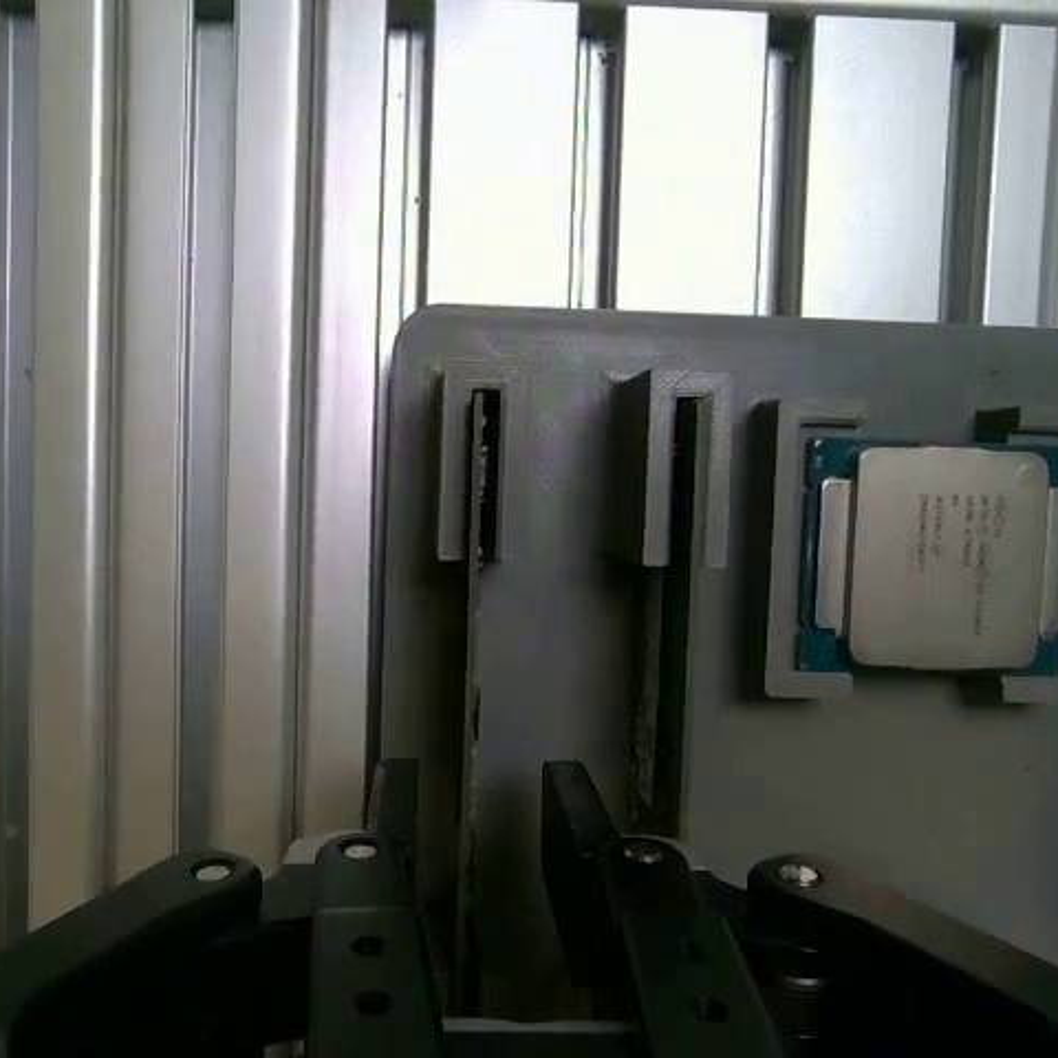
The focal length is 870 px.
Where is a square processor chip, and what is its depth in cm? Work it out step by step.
Location: (933, 545)
Endpoints: (932, 668), (939, 448)
Apparent span = √((939 - 932)² + (668 - 448)²) = 220 px
True span ≈ 4.2 cm
Distance = focal length × true span / apparent span = 870 × 4.2 / 220 = 16.6 cm
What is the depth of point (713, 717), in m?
0.178
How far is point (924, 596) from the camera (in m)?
0.164
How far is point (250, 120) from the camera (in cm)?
18.0
